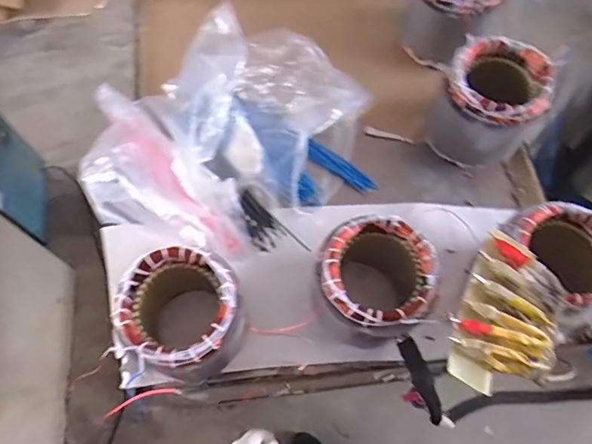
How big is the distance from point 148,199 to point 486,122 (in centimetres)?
50.9

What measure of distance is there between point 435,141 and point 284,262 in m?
0.343

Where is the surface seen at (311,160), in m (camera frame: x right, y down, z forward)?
(0.026, -0.107, 0.833)

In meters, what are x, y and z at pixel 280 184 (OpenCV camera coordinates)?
(-0.026, -0.059, 0.763)

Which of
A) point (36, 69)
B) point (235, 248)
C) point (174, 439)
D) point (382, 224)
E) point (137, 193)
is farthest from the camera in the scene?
point (36, 69)

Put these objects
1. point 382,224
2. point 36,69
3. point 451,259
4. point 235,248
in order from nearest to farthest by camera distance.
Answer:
point 382,224
point 235,248
point 451,259
point 36,69

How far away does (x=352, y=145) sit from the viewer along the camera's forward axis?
2.740ft

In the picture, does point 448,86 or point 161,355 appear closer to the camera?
point 161,355

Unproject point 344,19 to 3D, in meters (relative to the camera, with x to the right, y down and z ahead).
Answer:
(0.100, -0.420, 0.994)

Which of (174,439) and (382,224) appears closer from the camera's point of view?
(382,224)

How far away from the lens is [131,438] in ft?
4.737

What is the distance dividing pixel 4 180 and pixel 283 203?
1.079 metres

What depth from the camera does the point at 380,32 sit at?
95.5cm

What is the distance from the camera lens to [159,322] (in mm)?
716

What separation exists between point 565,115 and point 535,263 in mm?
510

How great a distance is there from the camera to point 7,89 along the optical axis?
227.8 centimetres

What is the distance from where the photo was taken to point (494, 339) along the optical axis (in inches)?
20.82

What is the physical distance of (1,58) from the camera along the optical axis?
220.6 cm

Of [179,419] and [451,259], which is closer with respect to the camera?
[451,259]

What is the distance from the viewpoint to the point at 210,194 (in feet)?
2.170

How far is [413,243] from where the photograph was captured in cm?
61.8

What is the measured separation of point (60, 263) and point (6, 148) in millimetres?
401

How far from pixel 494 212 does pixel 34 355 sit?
122.0 cm
